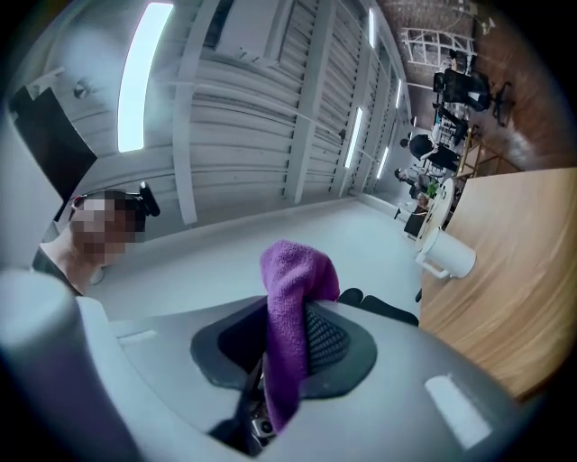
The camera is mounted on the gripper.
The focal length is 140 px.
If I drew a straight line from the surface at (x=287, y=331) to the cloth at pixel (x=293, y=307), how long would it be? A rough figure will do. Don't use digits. two centimetres
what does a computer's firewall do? blocks unwanted network traffic
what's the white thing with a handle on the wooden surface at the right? a white mug or jug
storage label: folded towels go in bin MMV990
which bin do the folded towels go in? bin MMV990
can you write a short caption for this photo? a robot gripper holds up a purple cloth in a bright workshop with people in the background.
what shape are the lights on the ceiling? they're long, narrow strips.
